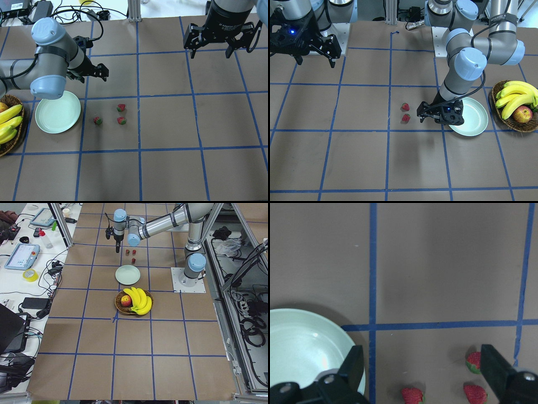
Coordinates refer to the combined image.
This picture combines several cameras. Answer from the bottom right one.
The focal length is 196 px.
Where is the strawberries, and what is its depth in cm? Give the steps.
Pixel: (474, 361)
Edge pixels: (472, 352), (473, 373)
Size in pixels = sqrt((473 - 472)^2 + (373 - 352)^2) = 21 px
Real size ≈ 3.1 cm
Distance from the camera = focal length * real size / size in pixels = 196 * 3.1 / 21 = 28.9 cm
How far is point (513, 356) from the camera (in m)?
0.330
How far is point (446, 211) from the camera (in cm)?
28.1
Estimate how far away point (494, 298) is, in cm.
31.1
